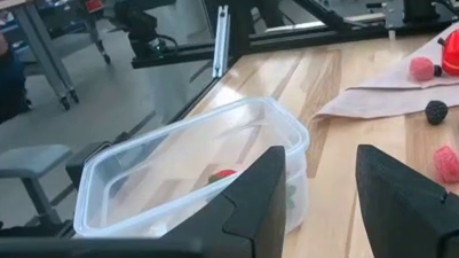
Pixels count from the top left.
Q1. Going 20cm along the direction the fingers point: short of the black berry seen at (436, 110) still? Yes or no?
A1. yes

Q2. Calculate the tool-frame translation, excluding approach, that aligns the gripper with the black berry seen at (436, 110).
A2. right: 15.5cm, down: 10.4cm

